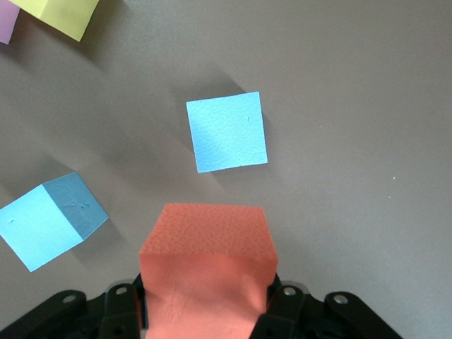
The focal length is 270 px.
The light blue block at pixel 227,125 width? [cm]
Answer: Around 5.8 cm
Which is closer: the orange block at pixel 209,257, the light blue block at pixel 227,125?
Answer: The orange block
